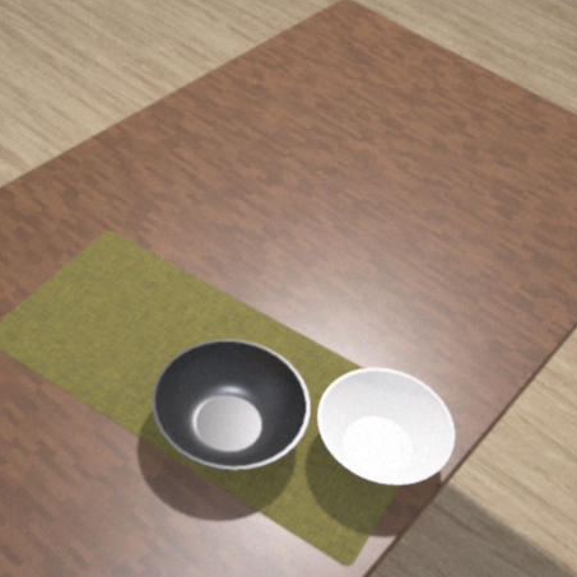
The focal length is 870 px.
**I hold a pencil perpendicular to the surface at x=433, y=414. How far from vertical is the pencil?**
56 degrees.

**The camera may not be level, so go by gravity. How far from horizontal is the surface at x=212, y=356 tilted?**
57 degrees.

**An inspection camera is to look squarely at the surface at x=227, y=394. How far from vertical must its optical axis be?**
7 degrees.

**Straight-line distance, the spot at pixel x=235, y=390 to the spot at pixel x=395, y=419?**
0.18 meters.

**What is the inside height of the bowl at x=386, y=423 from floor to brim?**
0.04 meters.

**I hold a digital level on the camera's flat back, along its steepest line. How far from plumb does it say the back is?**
47 degrees.

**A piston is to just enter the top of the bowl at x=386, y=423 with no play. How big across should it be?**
0.14 meters.

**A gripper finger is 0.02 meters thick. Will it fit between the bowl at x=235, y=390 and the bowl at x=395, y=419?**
Nope.

